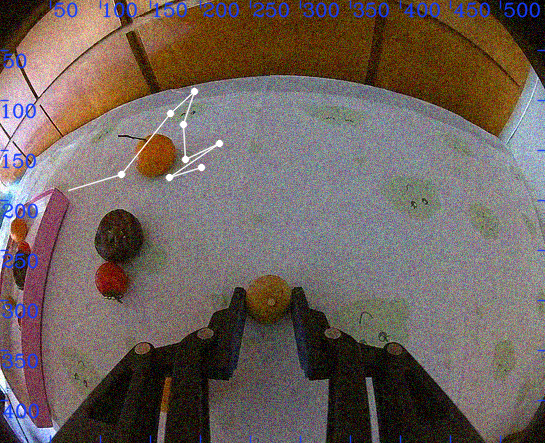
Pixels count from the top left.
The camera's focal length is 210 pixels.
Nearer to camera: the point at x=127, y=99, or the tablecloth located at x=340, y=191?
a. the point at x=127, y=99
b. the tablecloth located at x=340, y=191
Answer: b.
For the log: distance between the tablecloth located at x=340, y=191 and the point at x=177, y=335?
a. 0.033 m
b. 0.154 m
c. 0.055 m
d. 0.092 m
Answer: b.
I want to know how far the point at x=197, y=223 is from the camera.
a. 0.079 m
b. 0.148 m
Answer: b.
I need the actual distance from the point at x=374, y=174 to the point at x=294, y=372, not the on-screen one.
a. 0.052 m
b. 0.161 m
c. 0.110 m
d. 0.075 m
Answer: b.
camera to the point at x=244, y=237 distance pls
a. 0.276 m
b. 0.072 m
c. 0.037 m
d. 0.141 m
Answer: d.
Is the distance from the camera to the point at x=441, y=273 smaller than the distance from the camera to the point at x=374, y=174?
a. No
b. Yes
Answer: b.
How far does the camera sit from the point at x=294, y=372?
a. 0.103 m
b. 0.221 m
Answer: a.
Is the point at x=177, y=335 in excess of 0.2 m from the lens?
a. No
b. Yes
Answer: a.
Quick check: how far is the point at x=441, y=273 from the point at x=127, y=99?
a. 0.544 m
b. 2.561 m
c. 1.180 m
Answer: a.
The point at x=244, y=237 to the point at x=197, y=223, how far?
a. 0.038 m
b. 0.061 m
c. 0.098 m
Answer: a.
